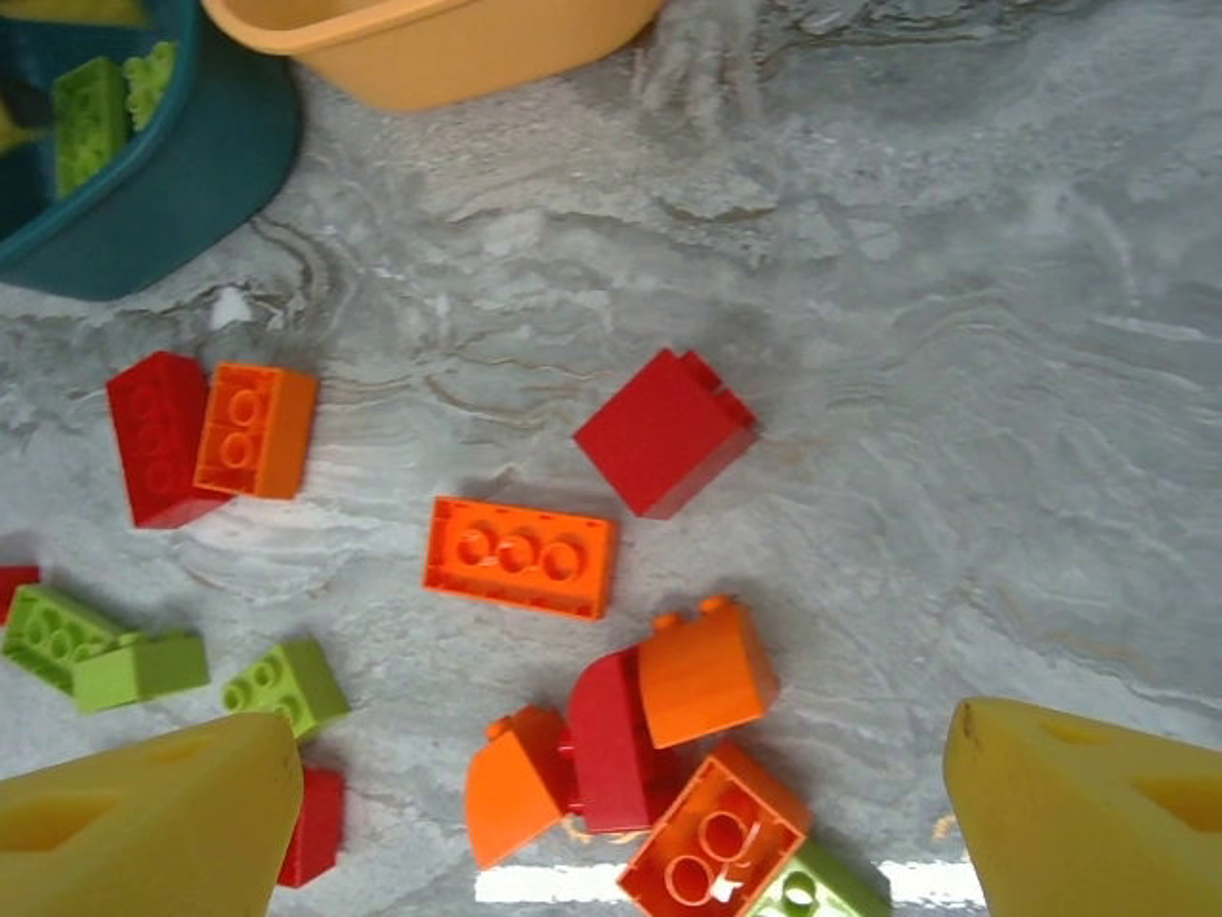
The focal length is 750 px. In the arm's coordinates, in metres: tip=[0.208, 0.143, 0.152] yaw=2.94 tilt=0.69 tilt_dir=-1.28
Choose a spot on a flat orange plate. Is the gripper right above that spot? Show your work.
Flat orange plate: at (520, 556)
Going straight down, the gripper lands at: (792, 642)
Gap right in the picture ≈ -0.084 m
Gap up in the picture ≈ 0.028 m
Picture right, in the arm's axes = (cos(yaw), sin(yaw)) = (cos(2.94), sin(2.94)) = (-0.980, 0.200)
Picture up, in the arm's axes = (-sin(yaw), cos(yaw)) = (-0.200, -0.980)
Move = gap right × picture right + gap up × picture up = -0.084 × (-0.980, 0.200) + 0.028 × (-0.200, -0.980) = (0.077, -0.044) m
Goal = tip + move = (0.208, 0.143) + (0.077, -0.044) = (0.285, 0.099) m
Length of the move = √(0.077² + (-0.044)²) = 0.089 m
Lined up (within 0.02 m)? 0.089 ≥ 0.02, so no
